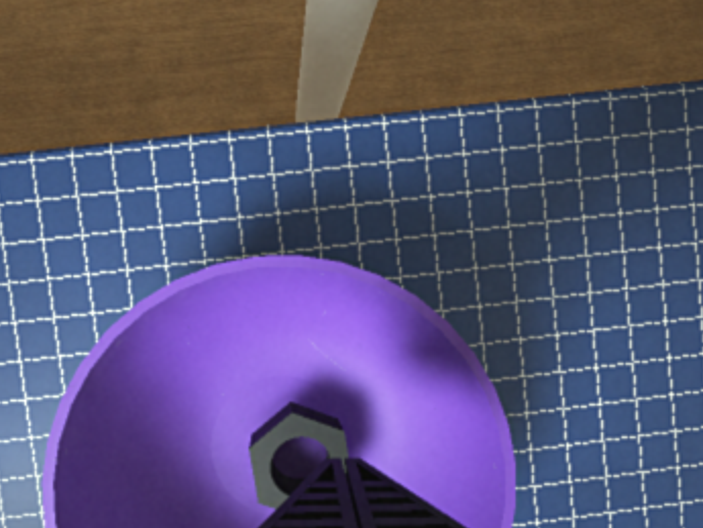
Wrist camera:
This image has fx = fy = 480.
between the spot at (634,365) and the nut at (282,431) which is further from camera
The spot at (634,365).
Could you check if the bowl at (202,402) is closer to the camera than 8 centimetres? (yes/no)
No.
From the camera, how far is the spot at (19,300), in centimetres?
15.9 centimetres.
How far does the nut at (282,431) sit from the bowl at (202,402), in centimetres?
3.3 centimetres.
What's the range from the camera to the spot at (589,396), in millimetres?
190 millimetres.
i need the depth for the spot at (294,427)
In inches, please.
5.9 inches.
